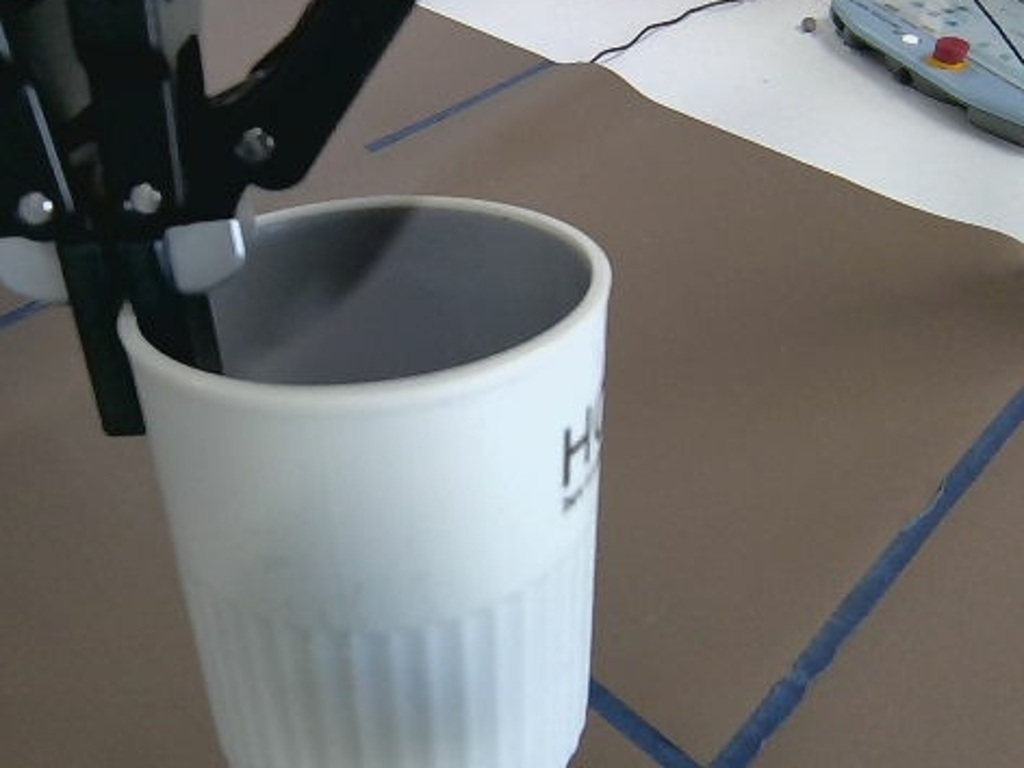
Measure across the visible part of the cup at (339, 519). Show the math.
Actual size: about 7.5 cm
Endpoints: (166, 510), (595, 534)
Apparent size = sqrt((595 - 166)^2 + (534 - 510)^2) = 430 px
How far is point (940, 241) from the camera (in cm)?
58.1
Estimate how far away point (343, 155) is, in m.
0.664
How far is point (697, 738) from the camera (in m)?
0.357
